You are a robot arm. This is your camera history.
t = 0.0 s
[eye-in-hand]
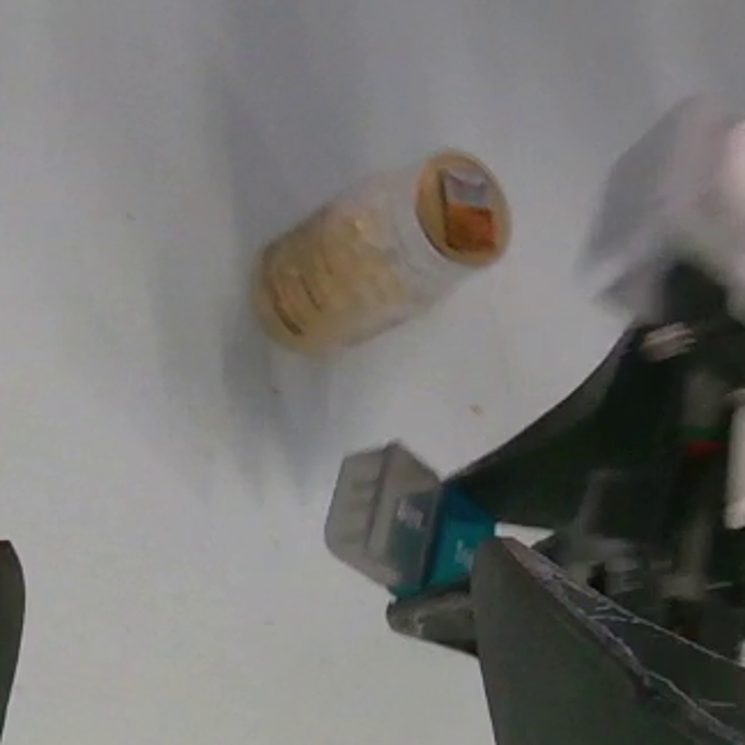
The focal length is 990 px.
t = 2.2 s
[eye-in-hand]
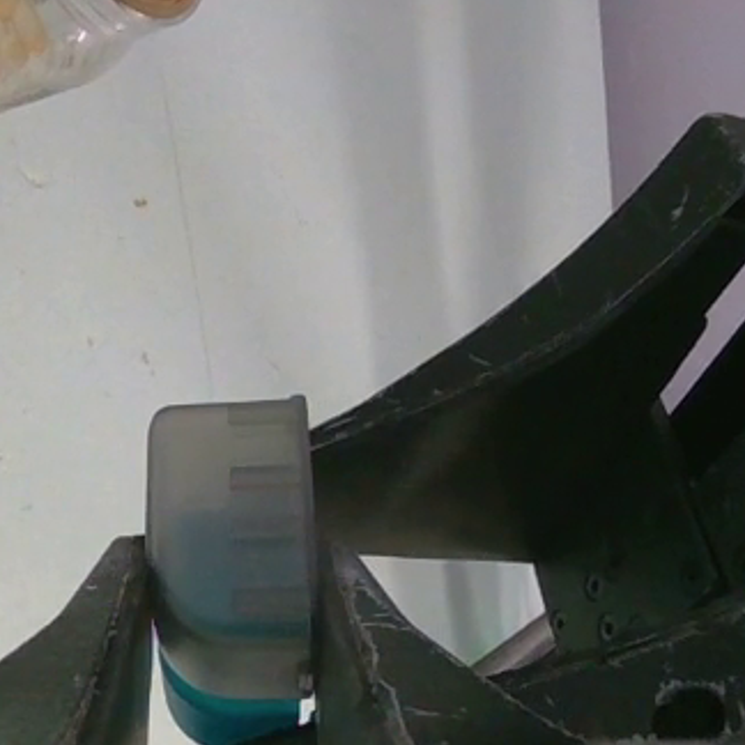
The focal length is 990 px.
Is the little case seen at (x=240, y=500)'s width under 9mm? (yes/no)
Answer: No.
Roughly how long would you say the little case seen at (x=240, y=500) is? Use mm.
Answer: About 52mm.
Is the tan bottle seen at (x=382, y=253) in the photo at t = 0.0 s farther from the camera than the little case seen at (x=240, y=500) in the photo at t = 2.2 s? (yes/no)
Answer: Yes.
